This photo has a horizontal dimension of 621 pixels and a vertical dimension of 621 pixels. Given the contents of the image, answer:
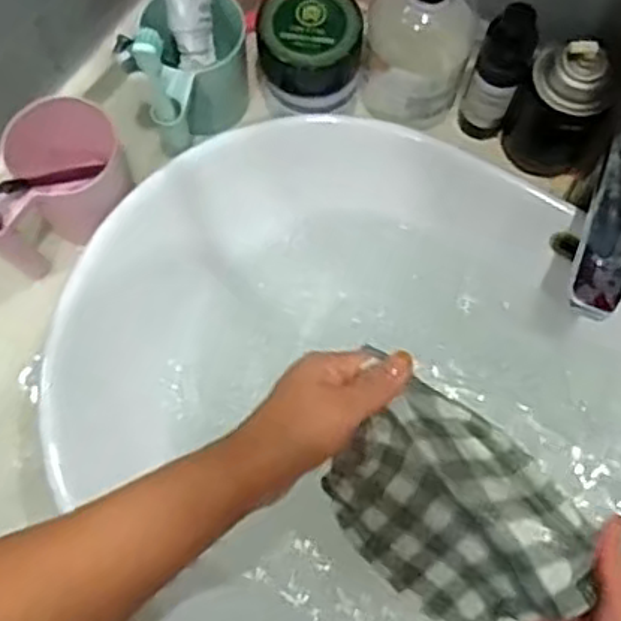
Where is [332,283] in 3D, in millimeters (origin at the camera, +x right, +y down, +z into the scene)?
(18, -21, 647)

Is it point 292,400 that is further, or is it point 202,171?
point 202,171

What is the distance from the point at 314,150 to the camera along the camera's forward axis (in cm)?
62.6

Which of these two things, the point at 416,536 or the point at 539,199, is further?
the point at 539,199

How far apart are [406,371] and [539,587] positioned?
0.149 m

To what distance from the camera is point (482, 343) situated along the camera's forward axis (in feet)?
2.118

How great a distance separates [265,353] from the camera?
2.116 ft

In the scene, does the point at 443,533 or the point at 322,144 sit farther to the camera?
the point at 322,144

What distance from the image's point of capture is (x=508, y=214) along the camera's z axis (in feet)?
2.085

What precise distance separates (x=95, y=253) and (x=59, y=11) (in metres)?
0.171

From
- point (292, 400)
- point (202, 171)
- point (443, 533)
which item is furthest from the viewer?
point (202, 171)

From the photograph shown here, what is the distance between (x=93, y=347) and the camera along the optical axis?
59.5 cm

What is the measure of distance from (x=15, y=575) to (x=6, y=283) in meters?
0.307

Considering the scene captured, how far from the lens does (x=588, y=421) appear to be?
0.640 metres

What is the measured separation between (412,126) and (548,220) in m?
0.129

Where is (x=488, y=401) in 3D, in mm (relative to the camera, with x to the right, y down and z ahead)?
(135, 68, 643)

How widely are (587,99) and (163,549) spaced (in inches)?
15.83

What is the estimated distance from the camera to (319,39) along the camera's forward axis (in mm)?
586

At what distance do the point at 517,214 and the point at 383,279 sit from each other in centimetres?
11.3

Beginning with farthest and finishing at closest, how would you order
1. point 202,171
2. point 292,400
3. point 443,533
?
1. point 202,171
2. point 443,533
3. point 292,400

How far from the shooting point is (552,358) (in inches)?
25.33

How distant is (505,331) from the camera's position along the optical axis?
2.113ft

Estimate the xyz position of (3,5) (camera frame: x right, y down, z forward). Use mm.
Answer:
(-196, -196, 537)
